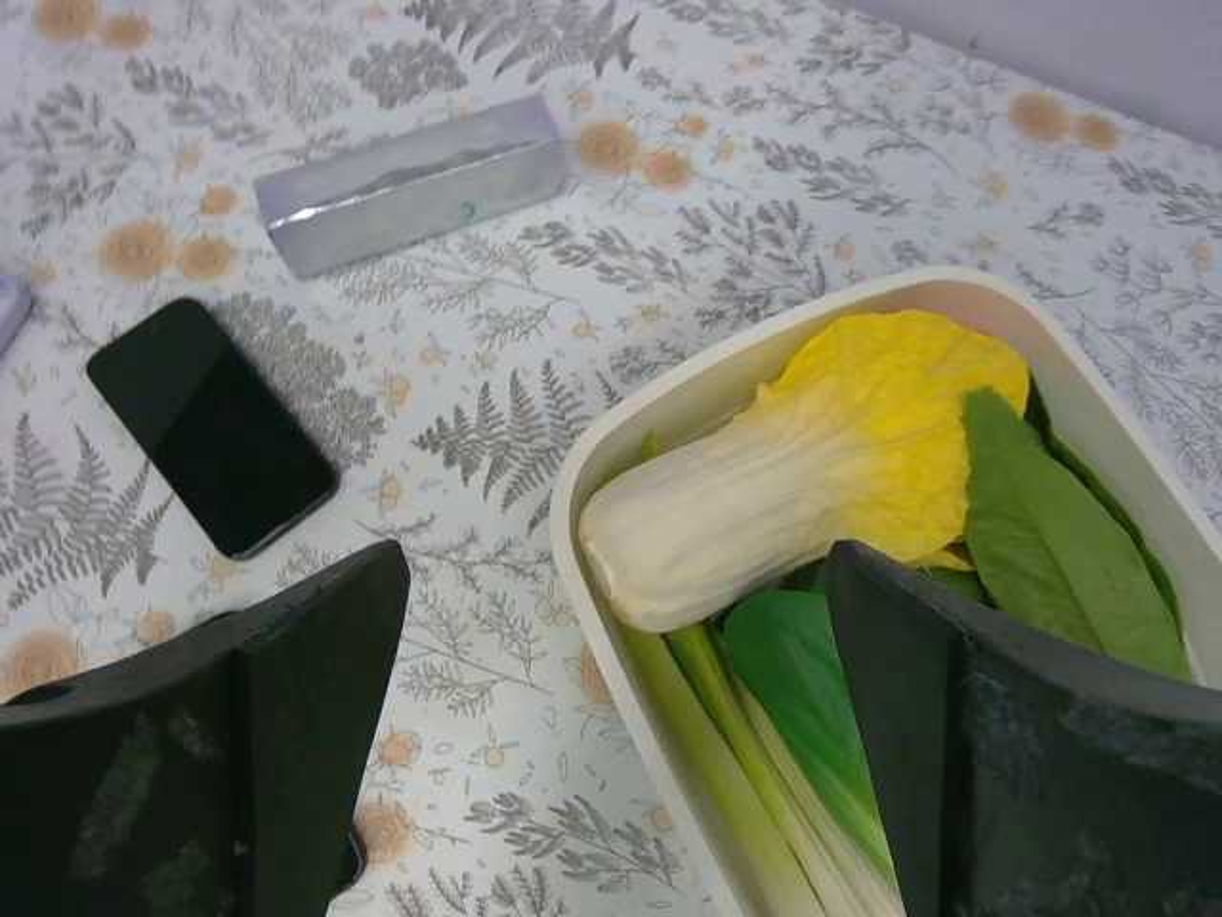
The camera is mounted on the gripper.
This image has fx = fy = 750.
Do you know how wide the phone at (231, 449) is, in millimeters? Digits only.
71

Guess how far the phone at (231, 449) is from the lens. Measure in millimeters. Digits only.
398

